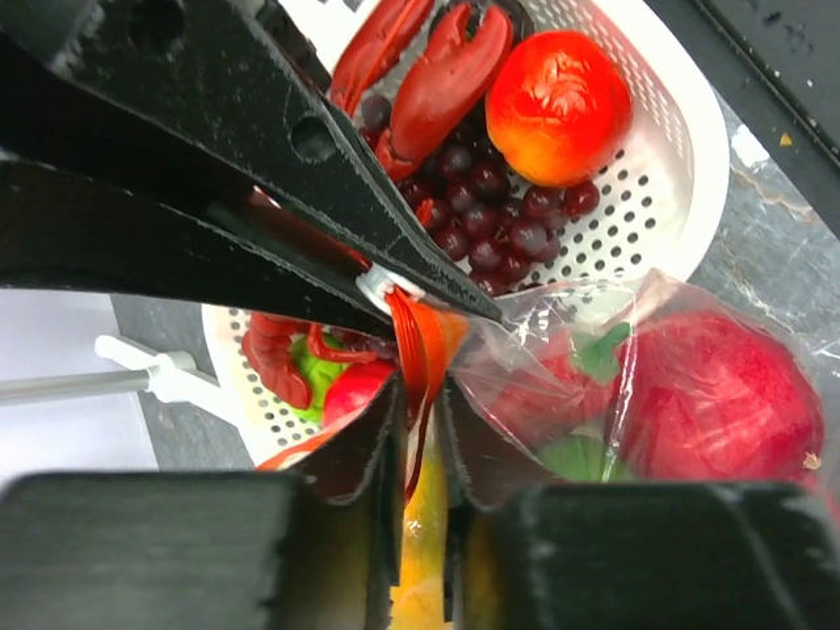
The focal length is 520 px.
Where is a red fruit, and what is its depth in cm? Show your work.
Pixel: (351, 393)
Edge pixels: (323, 421), (383, 361)
Apparent span = √((383 − 323)² + (421 − 361)²) = 85 px
True span ≈ 5.9 cm
Depth = focal length × true span ÷ apparent span = 520 × 5.9 ÷ 85 = 36.1 cm
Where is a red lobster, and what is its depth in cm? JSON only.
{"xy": [450, 78], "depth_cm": 25.7}
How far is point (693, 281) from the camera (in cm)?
27.6
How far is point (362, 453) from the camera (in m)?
0.087
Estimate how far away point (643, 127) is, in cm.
27.9
